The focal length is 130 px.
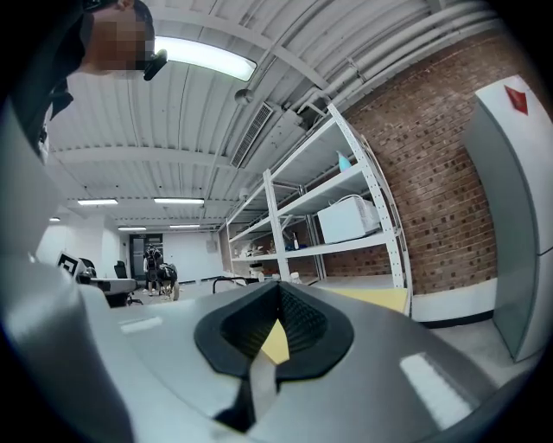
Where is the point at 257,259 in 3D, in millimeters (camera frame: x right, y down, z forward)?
(-332, 564, 1723)

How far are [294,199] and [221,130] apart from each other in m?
1.54

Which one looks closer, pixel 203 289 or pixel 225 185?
pixel 225 185

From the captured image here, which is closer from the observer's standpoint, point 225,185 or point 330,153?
point 330,153

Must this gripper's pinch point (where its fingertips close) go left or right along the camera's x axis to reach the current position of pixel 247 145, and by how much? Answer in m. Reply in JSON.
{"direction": "left", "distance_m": 0.491}

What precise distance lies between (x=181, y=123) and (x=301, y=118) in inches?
64.68

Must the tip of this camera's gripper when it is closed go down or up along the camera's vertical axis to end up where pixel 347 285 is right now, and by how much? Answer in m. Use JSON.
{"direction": "down", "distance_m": 0.578}

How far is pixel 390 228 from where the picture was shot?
20.90 inches

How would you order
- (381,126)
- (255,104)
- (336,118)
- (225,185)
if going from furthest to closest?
(225,185), (255,104), (381,126), (336,118)

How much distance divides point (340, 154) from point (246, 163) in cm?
177.1

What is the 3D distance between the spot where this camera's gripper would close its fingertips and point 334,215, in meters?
0.81

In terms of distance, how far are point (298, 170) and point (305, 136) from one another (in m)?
0.69

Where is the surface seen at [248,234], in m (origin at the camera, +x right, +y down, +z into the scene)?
(-0.559, 0.273, 2.167)

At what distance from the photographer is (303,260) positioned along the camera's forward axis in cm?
188.4

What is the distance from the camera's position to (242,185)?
11.151ft

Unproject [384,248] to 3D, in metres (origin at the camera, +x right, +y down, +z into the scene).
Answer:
(0.992, 0.294, 1.038)

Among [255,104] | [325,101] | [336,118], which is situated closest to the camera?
[336,118]

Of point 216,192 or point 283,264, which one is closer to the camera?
point 283,264

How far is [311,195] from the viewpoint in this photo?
3.145 feet

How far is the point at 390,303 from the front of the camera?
0.40m

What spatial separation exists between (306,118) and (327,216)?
1428 millimetres

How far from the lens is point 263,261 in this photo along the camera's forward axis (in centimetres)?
282.7

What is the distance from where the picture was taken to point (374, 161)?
102.5 cm

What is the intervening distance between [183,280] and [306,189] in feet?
20.58

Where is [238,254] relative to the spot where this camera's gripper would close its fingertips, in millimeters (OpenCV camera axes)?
(-945, 775, 2686)

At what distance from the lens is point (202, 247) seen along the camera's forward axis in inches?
212.74

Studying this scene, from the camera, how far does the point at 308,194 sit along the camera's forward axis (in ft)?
3.21
